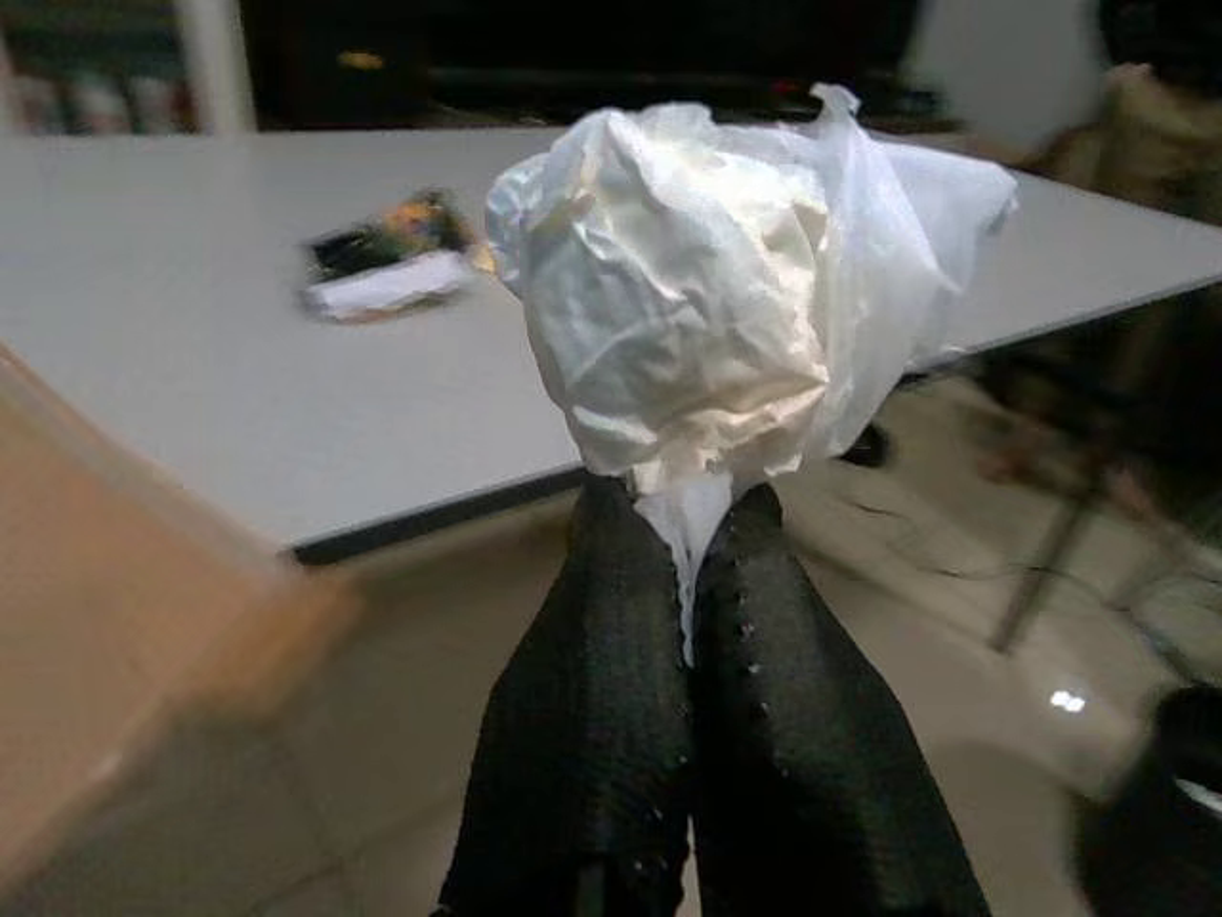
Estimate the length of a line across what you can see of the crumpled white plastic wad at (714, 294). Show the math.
Physical size ≈ 4.9 cm
Endpoints: (547, 151), (865, 424)
Apparent size = √((865 - 547)² + (424 - 151)²) = 419 px
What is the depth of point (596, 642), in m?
0.063
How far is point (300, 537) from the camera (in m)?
0.268
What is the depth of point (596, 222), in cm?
8.5
